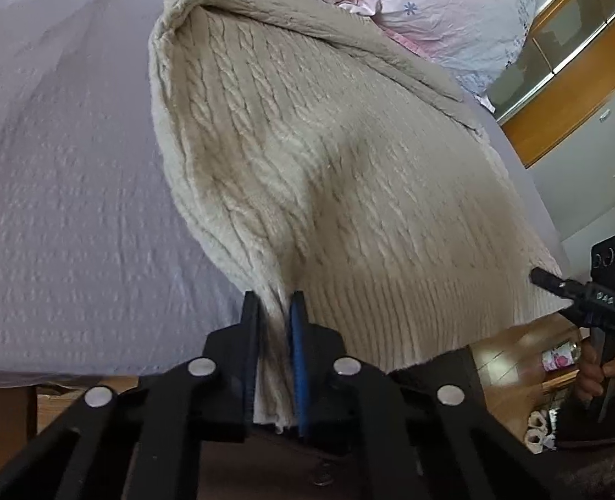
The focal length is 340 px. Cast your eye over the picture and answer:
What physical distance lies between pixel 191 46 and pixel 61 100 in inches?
3.67

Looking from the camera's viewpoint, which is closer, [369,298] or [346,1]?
[369,298]

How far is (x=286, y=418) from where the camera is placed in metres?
0.105

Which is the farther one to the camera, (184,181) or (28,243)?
(184,181)

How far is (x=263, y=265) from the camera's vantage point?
0.402 feet

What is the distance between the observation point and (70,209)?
10.3cm

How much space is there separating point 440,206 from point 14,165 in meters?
0.277

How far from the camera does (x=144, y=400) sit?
71 mm

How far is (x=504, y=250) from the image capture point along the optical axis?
0.996 ft

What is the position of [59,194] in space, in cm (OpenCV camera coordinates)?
(-9.3, -2.0, 10.2)

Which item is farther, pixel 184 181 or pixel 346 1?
pixel 346 1

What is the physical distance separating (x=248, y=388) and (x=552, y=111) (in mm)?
2452

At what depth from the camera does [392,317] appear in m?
0.168

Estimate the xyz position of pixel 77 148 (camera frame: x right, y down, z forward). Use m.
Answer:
(-0.096, -0.041, 0.113)

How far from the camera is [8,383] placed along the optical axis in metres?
0.069

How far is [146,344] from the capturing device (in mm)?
102

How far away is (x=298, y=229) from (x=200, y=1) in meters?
0.197
